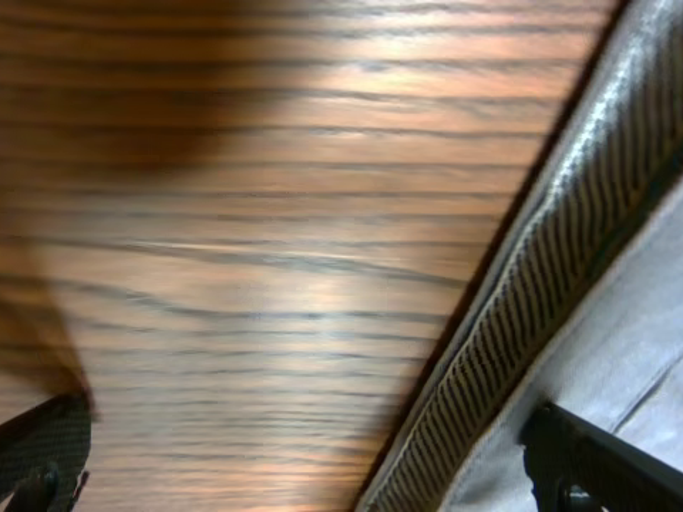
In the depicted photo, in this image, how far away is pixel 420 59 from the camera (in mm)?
70

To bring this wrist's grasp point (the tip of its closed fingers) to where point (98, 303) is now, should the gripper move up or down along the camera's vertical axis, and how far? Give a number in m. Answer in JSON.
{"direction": "up", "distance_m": 0.025}

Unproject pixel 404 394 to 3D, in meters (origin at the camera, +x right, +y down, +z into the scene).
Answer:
(0.015, 0.033, 0.110)

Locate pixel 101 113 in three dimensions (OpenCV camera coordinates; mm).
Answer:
(-35, -21, 65)

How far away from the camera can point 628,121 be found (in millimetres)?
79

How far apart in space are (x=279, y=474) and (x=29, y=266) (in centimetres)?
7.8

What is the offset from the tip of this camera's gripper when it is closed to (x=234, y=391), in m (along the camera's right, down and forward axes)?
(-0.016, -0.004, 0.004)

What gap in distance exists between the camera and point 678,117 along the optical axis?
3.14 inches

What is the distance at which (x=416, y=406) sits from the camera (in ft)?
0.366

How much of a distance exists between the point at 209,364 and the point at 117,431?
0.028 m

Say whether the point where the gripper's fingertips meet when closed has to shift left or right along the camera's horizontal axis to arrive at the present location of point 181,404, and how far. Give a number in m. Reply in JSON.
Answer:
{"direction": "left", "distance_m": 0.027}

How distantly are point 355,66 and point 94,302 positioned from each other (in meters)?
0.061

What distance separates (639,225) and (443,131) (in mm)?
42

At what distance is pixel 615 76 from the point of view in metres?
0.076

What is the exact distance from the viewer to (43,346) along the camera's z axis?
0.083 metres

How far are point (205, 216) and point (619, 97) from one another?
70 millimetres

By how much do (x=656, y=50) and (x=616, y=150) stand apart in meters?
0.016

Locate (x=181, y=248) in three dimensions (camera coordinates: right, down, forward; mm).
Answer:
(-28, -1, 79)

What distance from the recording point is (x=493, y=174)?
0.274 ft

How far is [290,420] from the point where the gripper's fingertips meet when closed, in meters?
0.014

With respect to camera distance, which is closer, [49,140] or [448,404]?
[49,140]

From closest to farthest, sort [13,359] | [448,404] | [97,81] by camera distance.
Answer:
[97,81] → [13,359] → [448,404]

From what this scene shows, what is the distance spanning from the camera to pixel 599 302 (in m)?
0.095

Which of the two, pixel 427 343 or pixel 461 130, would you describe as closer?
pixel 461 130

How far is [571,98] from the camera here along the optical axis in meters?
0.078

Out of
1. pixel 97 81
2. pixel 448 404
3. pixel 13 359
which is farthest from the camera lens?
pixel 448 404
